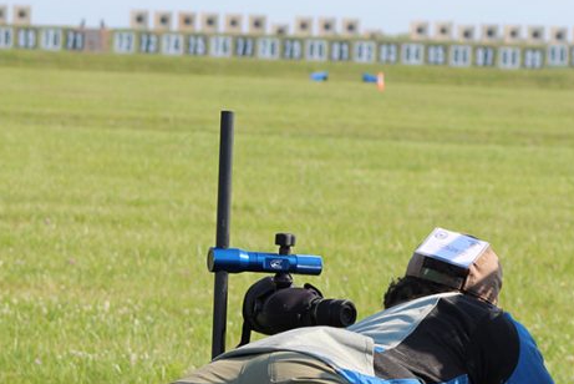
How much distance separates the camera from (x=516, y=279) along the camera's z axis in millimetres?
28755

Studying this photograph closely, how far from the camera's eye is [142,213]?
37.3 meters

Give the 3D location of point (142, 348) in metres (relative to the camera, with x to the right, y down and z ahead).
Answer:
(-0.88, 0.95, 20.20)

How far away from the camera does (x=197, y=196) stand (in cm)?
4232

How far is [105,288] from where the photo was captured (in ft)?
83.8

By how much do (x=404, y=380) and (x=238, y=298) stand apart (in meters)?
14.2

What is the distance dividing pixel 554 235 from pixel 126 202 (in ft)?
19.6

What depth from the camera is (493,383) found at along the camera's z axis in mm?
12021

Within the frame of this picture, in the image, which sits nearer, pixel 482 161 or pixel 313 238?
pixel 313 238

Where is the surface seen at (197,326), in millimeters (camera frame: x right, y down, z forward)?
(-606, 906, 22441)

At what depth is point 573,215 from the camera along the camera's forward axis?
41372 mm

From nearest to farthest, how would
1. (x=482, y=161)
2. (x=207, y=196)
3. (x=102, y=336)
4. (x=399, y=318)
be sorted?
1. (x=399, y=318)
2. (x=102, y=336)
3. (x=207, y=196)
4. (x=482, y=161)

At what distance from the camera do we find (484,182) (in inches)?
1970

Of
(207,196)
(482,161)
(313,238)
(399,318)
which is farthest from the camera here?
(482,161)

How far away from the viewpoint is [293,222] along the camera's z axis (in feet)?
119

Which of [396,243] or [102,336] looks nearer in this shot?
[102,336]

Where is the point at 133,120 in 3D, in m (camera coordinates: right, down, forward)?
(-3.62, -1.70, 78.48)

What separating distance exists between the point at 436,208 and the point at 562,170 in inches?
649

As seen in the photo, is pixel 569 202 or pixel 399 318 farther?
pixel 569 202

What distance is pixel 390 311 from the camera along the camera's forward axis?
40.1 feet

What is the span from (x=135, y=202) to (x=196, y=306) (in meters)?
15.7

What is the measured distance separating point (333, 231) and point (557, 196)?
12.5m

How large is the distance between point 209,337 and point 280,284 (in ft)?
27.9
